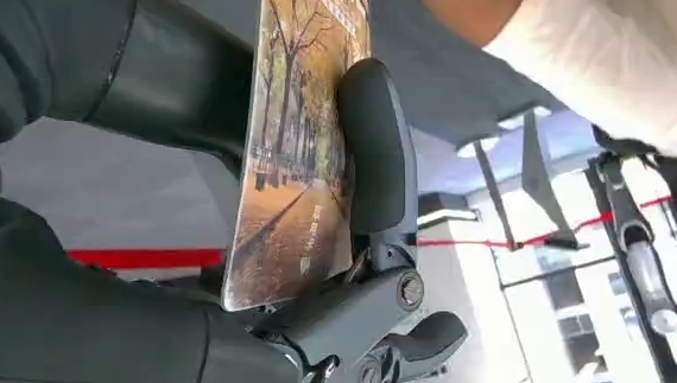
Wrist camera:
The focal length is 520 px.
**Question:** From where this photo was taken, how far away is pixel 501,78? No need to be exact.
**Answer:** Looks like 3.0 m.

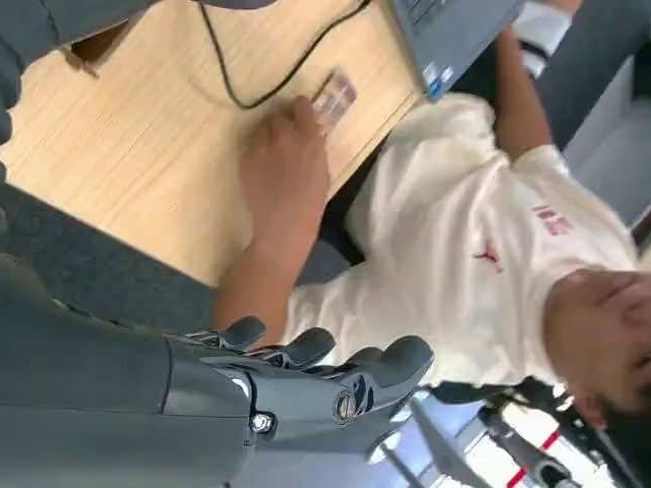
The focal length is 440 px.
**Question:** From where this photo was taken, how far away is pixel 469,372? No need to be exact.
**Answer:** Looks like 0.6 m.

